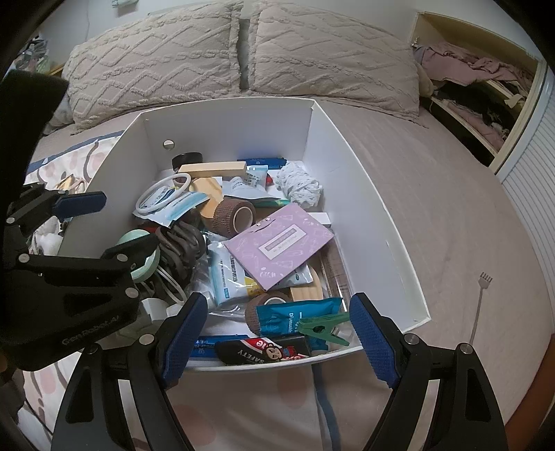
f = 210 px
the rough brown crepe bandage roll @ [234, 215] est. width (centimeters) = 4.3
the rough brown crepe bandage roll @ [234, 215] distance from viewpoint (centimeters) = 20.7
